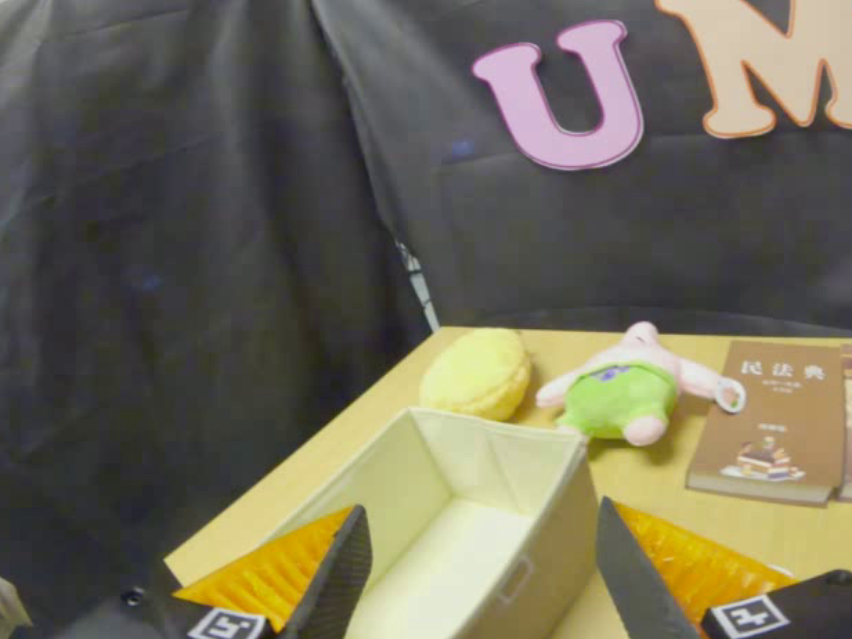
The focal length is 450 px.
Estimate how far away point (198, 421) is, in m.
0.688
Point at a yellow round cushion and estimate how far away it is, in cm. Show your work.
Location: (475, 374)
Edges: (432, 361), (531, 381)
Size in pixels = √((531 − 432)² + (381 − 361)²) = 101 px
Actual size ≈ 14.7 cm
Depth = focal length × actual size / size in pixels = 450 × 14.7 / 101 = 65.5 cm
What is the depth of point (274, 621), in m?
0.070
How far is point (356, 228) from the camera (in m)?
0.976
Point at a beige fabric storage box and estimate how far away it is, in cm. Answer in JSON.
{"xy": [544, 541], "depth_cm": 27.8}
